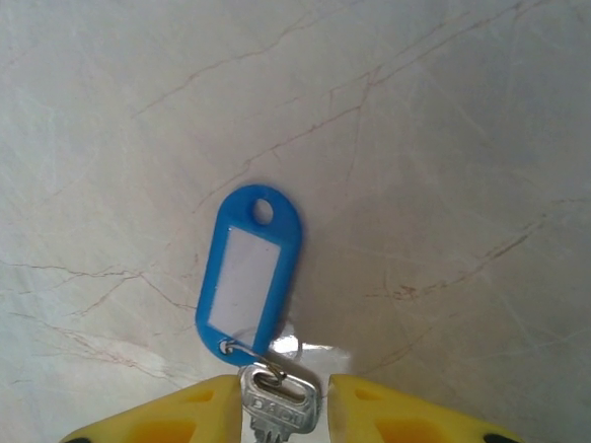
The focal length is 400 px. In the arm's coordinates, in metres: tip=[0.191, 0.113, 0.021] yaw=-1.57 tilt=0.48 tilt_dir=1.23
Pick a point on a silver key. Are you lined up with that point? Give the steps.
Silver key: at (280, 403)
Where the gripper would land: (303, 367)
Error right in the image ~ -0.006 m
Error up in the image ~ -0.012 m
Image right, in the arm's axes = (cos(yaw), sin(yaw)) = (cos(-1.57), sin(-1.57)) = (0.001, -1.000)
Image up, in the arm's axes = (-sin(yaw), cos(yaw)) = (1.000, 0.001)
Move = error right * image right + error up * image up = -0.006 * (0.001, -1.000) + (-0.012) * (1.000, 0.001) = (-0.012, 0.006) m
Target = tip + move = (0.191, 0.113) + (-0.012, 0.006) = (0.179, 0.119) m
Length of the move = sqrt((-0.012)**2 + 0.006**2) = 0.013 m
Lined up (within 0.02 m)? 0.013 < 0.02, so yes
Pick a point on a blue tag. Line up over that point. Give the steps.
Blue tag: at (249, 269)
Where the gripper would land: (303, 367)
Error right in the image ~ -0.013 m
Error up in the image ~ 0.026 m
Image right, in the arm's axes = (cos(yaw), sin(yaw)) = (cos(-1.57), sin(-1.57)) = (0.001, -1.000)
Image up, in the arm's axes = (-sin(yaw), cos(yaw)) = (1.000, 0.001)
Move = error right * image right + error up * image up = -0.013 * (0.001, -1.000) + 0.026 * (1.000, 0.001) = (0.026, 0.013) m
Target = tip + move = (0.191, 0.113) + (0.026, 0.013) = (0.217, 0.126) m
Length of the move = sqrt(0.026**2 + 0.013**2) = 0.029 m
Lined up already (within 0.02 m)? 0.029 >= 0.02, so no
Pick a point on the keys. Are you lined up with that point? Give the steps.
Keys: at (262, 324)
Where the gripper would land: (303, 367)
Error right in the image ~ -0.011 m
Error up in the image ~ 0.012 m
Image right, in the arm's axes = (cos(yaw), sin(yaw)) = (cos(-1.57), sin(-1.57)) = (0.001, -1.000)
Image up, in the arm's axes = (-sin(yaw), cos(yaw)) = (1.000, 0.001)
Move = error right * image right + error up * image up = -0.011 * (0.001, -1.000) + 0.012 * (1.000, 0.001) = (0.012, 0.011) m
Target = tip + move = (0.191, 0.113) + (0.012, 0.011) = (0.203, 0.124) m
Length of the move = sqrt(0.012**2 + 0.011**2) = 0.016 m
Lined up (within 0.02 m)? 0.016 < 0.02, so yes
